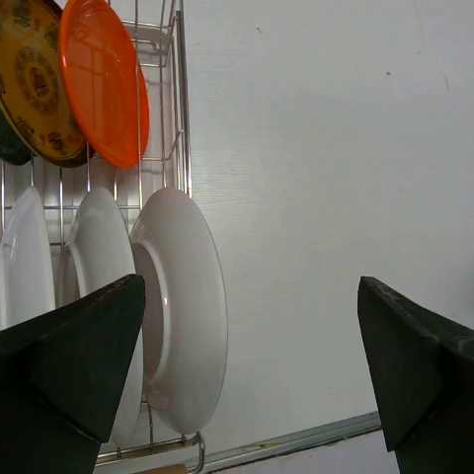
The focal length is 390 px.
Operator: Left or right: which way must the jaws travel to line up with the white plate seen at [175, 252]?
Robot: left
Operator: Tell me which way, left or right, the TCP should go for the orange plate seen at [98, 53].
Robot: left
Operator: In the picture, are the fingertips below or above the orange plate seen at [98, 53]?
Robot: below
